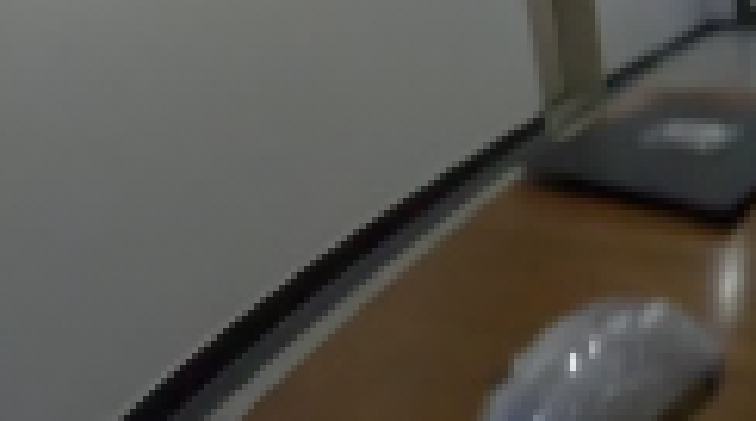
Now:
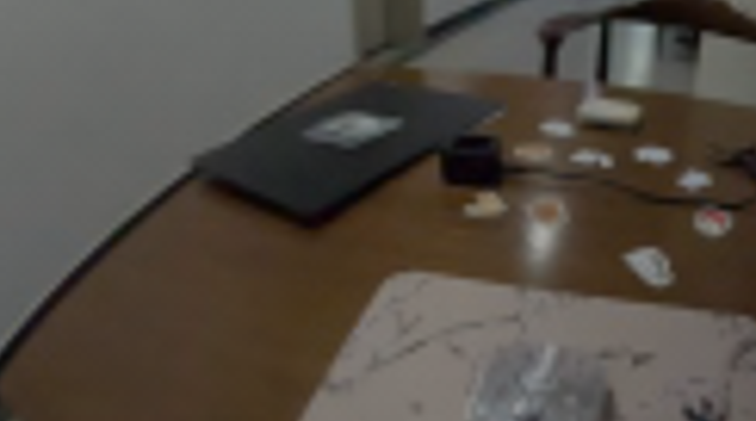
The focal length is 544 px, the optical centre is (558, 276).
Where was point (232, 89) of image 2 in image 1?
[423, 136]
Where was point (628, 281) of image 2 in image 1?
out of view
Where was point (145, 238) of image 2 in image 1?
[477, 239]
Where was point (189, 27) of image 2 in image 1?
[374, 70]
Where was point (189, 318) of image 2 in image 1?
hidden
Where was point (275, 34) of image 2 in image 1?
[462, 81]
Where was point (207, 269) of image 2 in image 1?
[607, 268]
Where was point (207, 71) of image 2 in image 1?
[397, 115]
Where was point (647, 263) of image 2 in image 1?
out of view
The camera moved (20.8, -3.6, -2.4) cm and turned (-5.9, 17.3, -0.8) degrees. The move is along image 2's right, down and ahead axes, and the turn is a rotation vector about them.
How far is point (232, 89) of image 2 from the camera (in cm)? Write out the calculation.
Same point in image 1: (423, 136)
Lens distortion: too large to triangulate
Depth by eye: about 200.2 cm
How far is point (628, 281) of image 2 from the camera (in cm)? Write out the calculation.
Same point in image 1: out of view, so can't triangulate
Depth by eye: about 38.4 cm
